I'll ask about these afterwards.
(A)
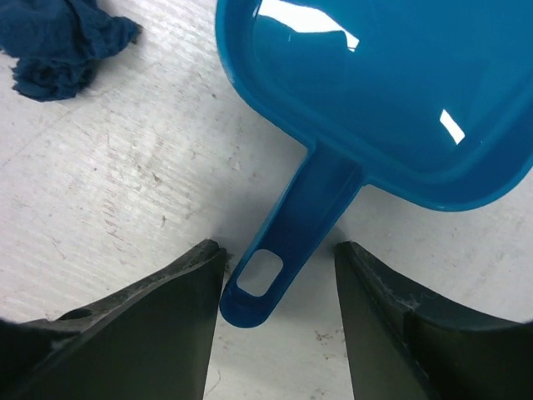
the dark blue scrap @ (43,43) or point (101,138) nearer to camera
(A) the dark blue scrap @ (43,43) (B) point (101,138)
(A) the dark blue scrap @ (43,43)
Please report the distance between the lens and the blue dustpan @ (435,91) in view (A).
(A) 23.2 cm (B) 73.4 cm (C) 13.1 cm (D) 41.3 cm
(C) 13.1 cm
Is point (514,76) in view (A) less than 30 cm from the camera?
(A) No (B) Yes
(B) Yes
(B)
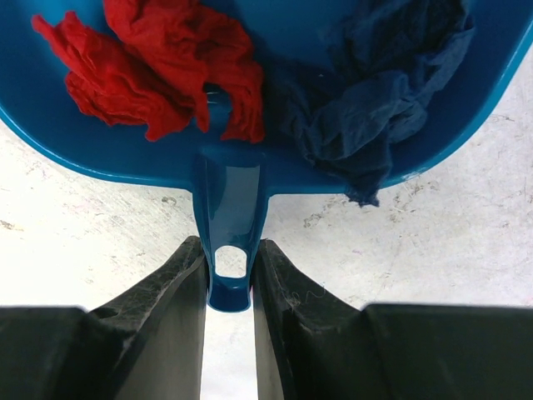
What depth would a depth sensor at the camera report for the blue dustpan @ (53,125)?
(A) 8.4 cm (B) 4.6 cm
(A) 8.4 cm
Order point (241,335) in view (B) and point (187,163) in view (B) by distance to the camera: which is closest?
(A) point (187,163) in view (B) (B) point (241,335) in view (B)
(A) point (187,163) in view (B)
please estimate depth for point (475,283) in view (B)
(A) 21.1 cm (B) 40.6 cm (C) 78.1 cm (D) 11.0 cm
(A) 21.1 cm
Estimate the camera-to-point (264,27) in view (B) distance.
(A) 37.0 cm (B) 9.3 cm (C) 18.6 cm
(B) 9.3 cm
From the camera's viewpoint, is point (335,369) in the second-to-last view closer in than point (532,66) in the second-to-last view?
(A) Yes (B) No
(B) No
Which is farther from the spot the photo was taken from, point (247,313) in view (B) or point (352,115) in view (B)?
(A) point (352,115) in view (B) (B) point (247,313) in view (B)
(B) point (247,313) in view (B)
